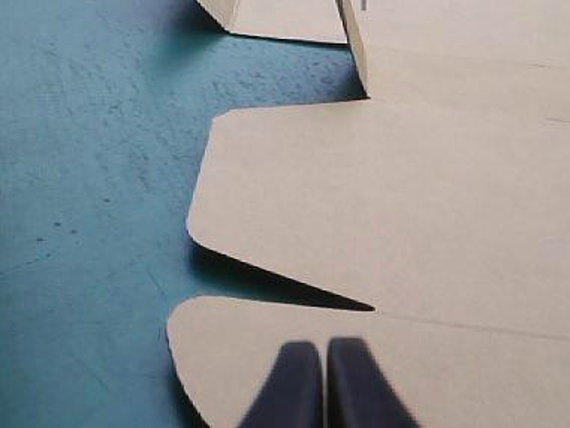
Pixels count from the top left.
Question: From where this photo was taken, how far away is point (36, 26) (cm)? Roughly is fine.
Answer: 56 centimetres

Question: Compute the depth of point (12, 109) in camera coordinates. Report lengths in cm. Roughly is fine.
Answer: 47 centimetres

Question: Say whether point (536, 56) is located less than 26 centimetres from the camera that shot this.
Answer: no

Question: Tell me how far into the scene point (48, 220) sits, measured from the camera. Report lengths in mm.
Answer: 397 millimetres

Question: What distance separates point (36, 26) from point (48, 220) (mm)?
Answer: 221 millimetres

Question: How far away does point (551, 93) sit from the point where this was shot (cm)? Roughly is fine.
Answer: 53 centimetres

